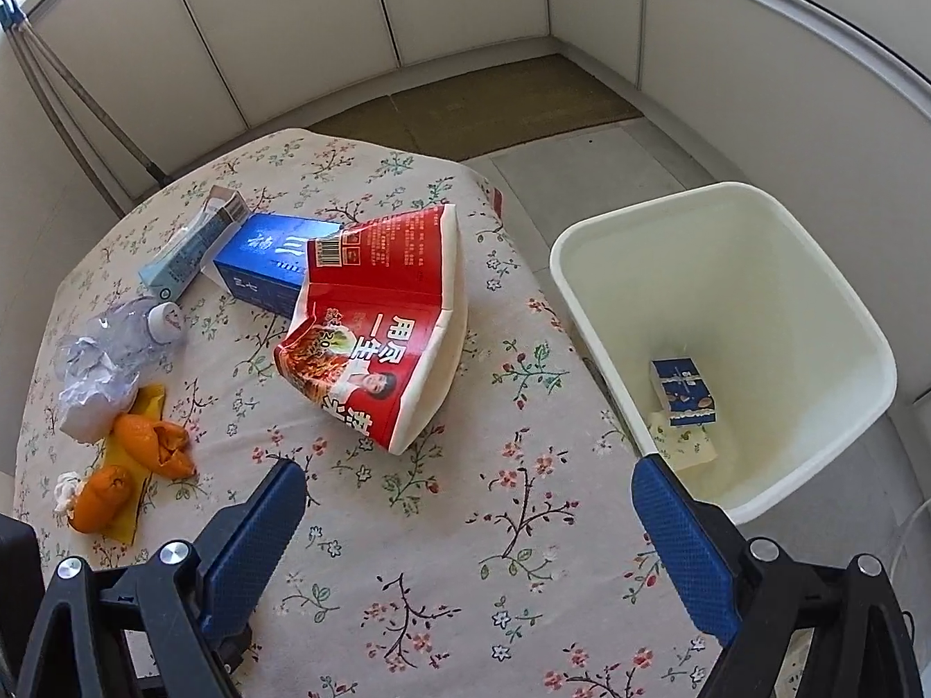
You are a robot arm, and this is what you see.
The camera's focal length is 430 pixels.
1. What's the grasp width for the flattened red noodle carton at [384, 318]?
a) 6.4 centimeters
b) 10.1 centimeters
b
2. From the camera's point of view, is the small blue box at [682, 390] or the flattened red noodle carton at [384, 318] farther away?
a) the small blue box
b) the flattened red noodle carton
a
3. How far off is the white bin at [727, 332] from whoever took this picture?
a) 21.0 centimeters
b) 40.1 centimeters
c) 11.0 centimeters
d) 5.7 centimeters
b
